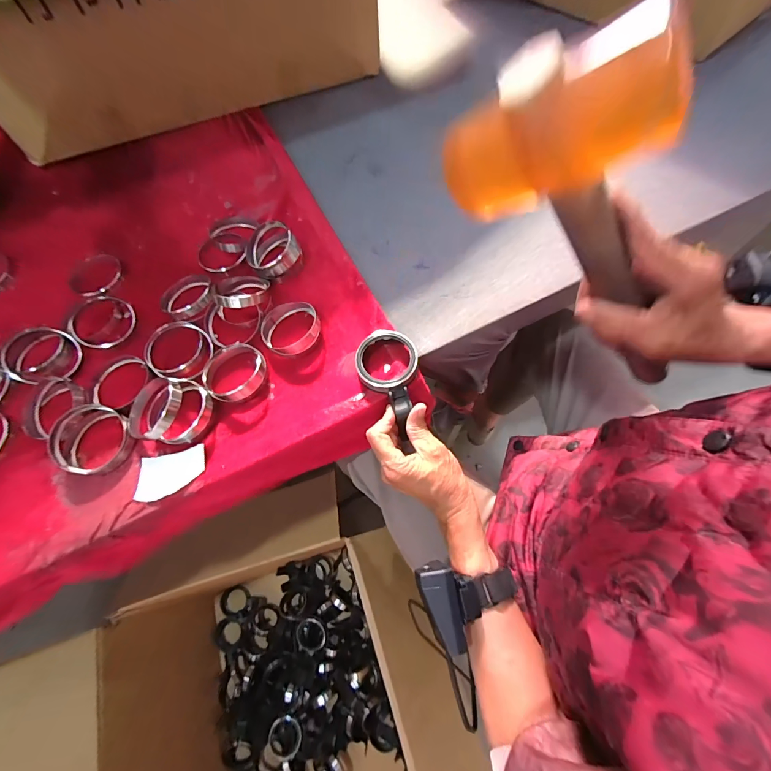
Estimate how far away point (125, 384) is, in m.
0.42
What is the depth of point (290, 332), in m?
0.43
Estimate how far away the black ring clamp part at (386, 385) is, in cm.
40.1
